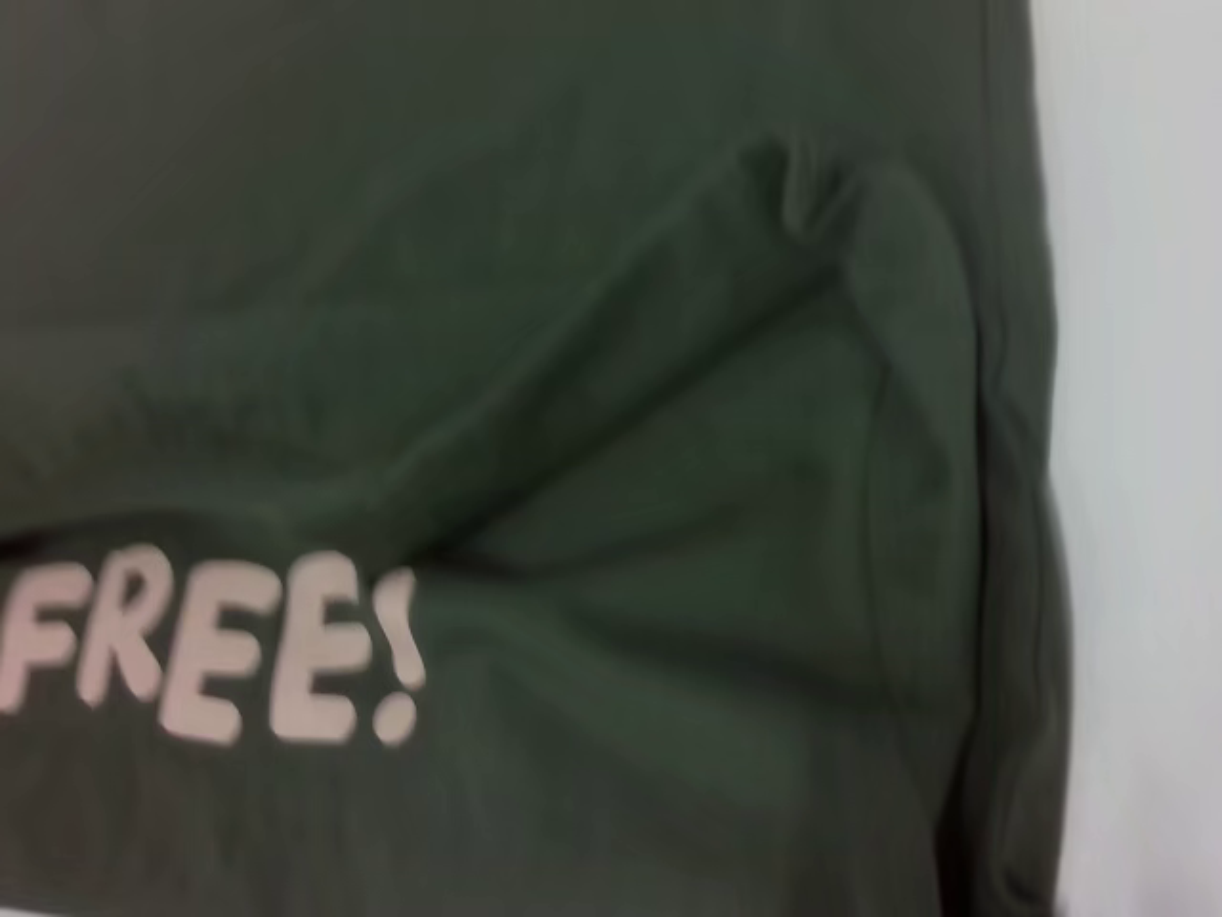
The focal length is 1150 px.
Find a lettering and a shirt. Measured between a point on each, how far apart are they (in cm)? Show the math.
Lettering: pixel (210, 658), depth ≈ 35.6 cm
Shirt: pixel (478, 287), depth ≈ 36.2 cm
Gap in the image plane ≈ 14.0 cm
Depth gap = 36.2 - 35.6 = 0.6 cm
Straight-line distance = sqrt(gap in the image plane^2 + depth gap^2) = sqrt(14.0^2 + 0.6^2) = 14.0 cm
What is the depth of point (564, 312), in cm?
34.5
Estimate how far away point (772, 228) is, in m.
0.319
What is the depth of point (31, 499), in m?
0.416
